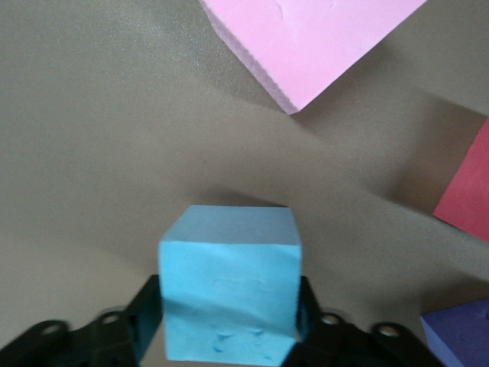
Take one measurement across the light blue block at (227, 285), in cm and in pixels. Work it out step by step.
Actual span ≈ 5.7 cm
Edges: (161, 284), (298, 287)
Span in the image = √((298 − 161)² + (287 − 284)²) = 137 px
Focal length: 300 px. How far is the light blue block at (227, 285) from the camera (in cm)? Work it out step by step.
Distance from the camera = focal length × actual span / span in the image = 300 × 5.7 / 137 = 12.5 cm
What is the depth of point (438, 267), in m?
0.183
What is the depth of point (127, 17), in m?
0.161
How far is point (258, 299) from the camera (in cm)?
12.3
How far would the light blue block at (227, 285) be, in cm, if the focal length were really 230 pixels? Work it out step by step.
Distance from the camera = focal length × actual span / span in the image = 230 × 5.7 / 137 = 9.6 cm
